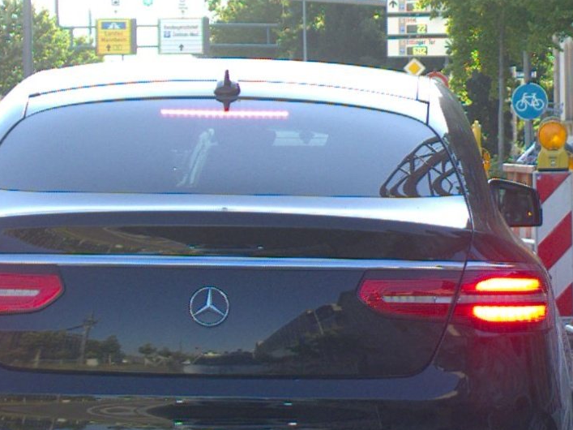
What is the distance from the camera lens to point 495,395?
23.0 ft

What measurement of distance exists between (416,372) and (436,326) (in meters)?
0.16

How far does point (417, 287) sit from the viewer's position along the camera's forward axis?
703cm

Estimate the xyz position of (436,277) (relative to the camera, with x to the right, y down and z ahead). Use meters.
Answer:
(0.38, 0.16, 7.08)

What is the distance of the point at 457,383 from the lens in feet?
22.9

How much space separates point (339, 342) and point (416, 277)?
263 mm

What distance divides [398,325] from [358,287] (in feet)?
0.54

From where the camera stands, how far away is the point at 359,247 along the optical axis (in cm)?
703

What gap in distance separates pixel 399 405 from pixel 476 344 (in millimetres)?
249

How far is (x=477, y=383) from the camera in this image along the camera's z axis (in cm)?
697

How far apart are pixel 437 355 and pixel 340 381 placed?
0.25 metres

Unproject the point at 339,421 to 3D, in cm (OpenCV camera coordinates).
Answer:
(13, 52, 701)

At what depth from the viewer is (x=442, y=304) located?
281 inches

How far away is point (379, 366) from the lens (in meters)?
6.97

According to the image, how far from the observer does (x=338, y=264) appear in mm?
6981

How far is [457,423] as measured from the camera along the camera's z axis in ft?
22.9

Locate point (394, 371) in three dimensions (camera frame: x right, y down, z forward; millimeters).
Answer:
(268, 387, 6890)
